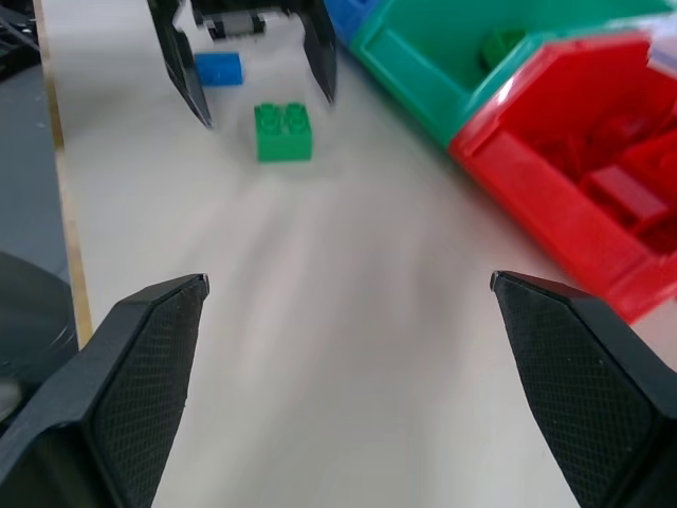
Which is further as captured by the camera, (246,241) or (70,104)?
(70,104)

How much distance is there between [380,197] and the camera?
0.236m

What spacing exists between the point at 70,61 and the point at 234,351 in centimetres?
26.6

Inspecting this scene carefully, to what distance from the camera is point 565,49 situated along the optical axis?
0.655ft

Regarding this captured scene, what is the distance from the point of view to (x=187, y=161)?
243 millimetres

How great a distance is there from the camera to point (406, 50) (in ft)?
0.846

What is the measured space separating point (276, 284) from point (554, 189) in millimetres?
137

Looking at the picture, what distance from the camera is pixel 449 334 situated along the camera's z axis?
0.600 feet

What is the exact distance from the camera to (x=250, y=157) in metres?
0.251

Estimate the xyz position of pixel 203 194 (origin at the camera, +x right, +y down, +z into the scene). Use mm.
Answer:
(-70, -32, 228)

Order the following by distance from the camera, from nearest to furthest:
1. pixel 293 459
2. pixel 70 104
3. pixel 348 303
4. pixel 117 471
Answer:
pixel 117 471, pixel 293 459, pixel 348 303, pixel 70 104

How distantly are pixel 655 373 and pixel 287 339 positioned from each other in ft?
0.443

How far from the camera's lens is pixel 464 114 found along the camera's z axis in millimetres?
224

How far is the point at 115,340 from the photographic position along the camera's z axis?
6.5cm

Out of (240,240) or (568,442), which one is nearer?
(568,442)

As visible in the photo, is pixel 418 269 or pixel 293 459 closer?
pixel 293 459

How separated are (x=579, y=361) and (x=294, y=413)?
0.111 metres

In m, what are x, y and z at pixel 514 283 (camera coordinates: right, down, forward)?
(0.041, 0.007, 0.093)

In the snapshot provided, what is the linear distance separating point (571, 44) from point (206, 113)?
7.61 inches

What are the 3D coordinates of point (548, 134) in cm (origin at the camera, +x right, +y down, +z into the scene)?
(12.2, -6.7, 23.5)

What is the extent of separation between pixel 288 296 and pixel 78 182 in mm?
134

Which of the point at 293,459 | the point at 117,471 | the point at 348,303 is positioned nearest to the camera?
the point at 117,471

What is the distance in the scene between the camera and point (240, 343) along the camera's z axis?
17.4 cm
